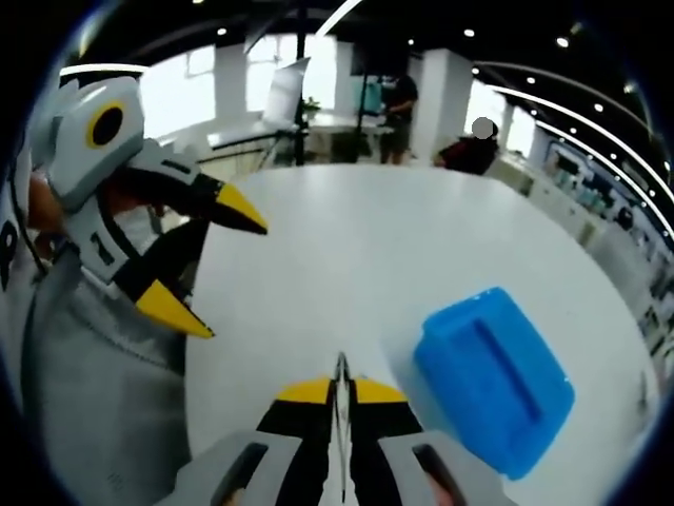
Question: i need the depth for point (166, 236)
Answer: 64.9 cm.

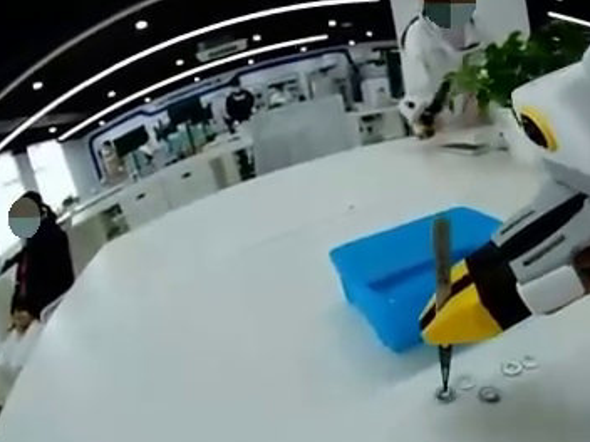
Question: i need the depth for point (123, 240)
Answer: 100.8 cm.

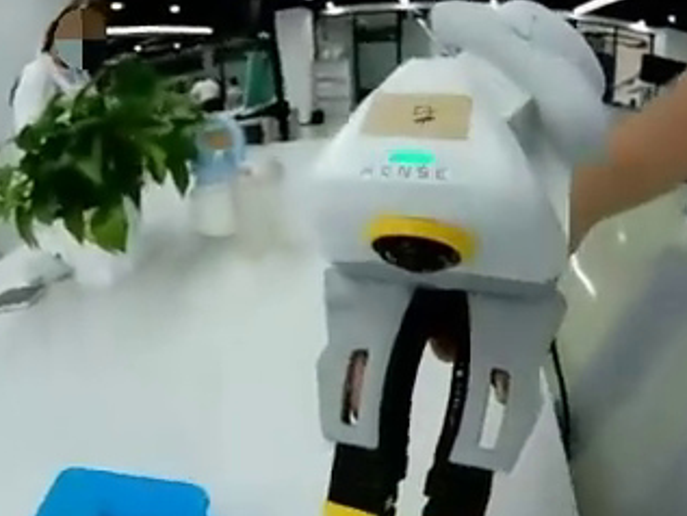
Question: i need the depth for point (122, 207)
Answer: 58.9 cm.

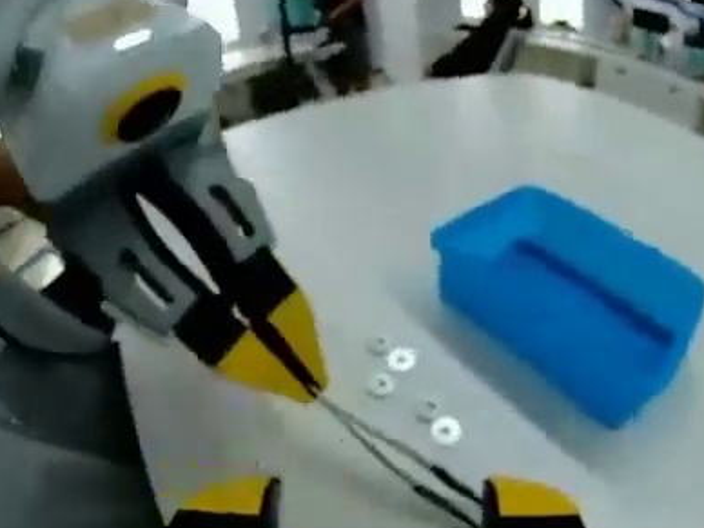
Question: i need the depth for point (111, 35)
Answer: 7.3 cm.

